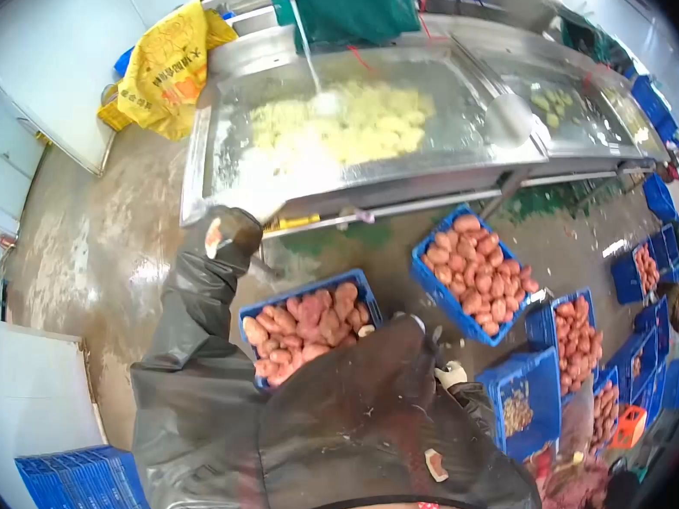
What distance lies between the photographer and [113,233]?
1592mm

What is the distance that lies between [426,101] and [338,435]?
3.643 ft

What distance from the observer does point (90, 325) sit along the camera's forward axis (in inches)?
50.97

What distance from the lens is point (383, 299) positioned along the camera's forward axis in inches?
53.77

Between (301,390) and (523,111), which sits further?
(523,111)

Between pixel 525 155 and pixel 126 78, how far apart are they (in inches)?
57.41

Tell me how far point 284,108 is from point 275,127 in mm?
94

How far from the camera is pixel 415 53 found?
34.28 inches

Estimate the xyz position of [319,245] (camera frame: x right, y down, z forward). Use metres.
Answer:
(-0.110, -0.048, 1.458)

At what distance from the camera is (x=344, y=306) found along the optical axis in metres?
1.045

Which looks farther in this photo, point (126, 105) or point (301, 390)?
point (126, 105)

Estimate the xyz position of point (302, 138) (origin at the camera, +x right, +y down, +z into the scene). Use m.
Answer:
(-0.121, -0.392, 0.829)

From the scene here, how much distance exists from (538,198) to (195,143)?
6.711 feet

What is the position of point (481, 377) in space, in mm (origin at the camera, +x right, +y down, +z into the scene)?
(747, 637, 1124)

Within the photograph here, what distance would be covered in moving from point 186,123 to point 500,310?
1.605 meters

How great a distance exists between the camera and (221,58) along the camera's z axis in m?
0.826

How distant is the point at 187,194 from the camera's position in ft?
2.194

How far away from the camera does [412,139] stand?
2.953 feet

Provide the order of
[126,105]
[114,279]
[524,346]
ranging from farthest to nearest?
[114,279] → [524,346] → [126,105]

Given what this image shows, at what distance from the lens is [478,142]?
2.397 feet

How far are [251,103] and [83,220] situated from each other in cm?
249.5

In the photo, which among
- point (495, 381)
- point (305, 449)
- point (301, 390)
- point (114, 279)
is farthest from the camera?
point (114, 279)

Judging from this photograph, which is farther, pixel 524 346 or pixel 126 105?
pixel 524 346
